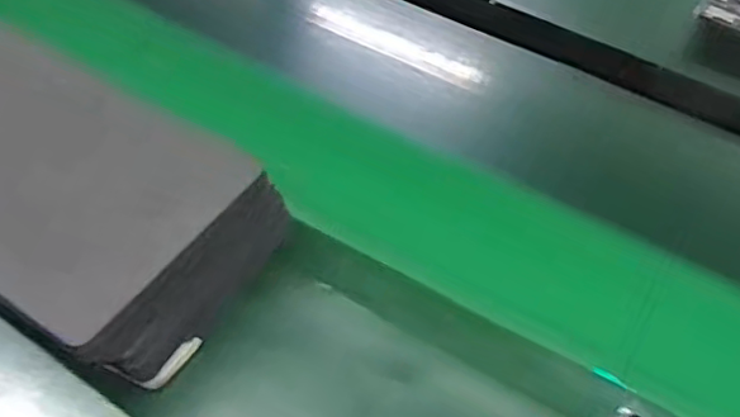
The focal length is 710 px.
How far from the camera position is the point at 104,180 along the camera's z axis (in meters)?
0.45

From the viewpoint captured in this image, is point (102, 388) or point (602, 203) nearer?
point (102, 388)

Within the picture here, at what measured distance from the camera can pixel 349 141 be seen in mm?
723

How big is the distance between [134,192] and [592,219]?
1.583 feet

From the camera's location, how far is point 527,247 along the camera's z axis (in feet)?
2.45

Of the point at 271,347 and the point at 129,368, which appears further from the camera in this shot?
the point at 271,347

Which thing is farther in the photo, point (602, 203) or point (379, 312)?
point (602, 203)

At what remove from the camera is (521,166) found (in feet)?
2.38

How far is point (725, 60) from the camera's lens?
67.4cm

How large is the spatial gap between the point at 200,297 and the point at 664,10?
0.54 m

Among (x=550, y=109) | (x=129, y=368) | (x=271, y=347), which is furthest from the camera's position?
(x=550, y=109)

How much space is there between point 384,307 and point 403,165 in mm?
263

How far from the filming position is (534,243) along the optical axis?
74.6cm

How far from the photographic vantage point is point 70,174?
0.45 metres

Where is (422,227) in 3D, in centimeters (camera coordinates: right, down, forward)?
(5.7, 2.1, 74.4)

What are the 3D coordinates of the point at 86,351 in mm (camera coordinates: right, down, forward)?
(-152, 78, 391)

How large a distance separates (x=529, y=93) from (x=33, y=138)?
17.56 inches

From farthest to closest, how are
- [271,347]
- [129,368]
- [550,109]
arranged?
[550,109]
[271,347]
[129,368]

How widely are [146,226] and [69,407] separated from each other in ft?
0.42

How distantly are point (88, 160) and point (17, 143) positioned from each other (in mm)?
44

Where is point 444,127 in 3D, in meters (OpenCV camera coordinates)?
(0.074, -0.079, 0.692)

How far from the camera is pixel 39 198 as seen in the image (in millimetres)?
444

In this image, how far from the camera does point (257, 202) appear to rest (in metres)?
0.46
